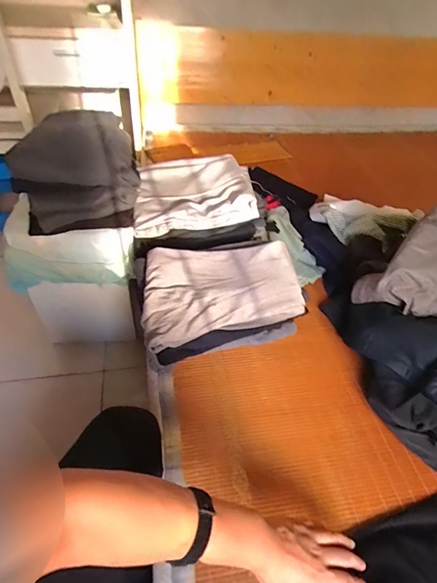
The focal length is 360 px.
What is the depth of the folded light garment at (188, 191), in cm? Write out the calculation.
Endpoints: (133, 215), (256, 196)
True size ~ 35.5 cm
Size in pixels = sqrt((256 - 133)**2 + (215 - 196)**2) = 124 px
Distance from the camera = focal length * true size / size in pixels = 360 * 35.5 / 124 = 103.1 cm
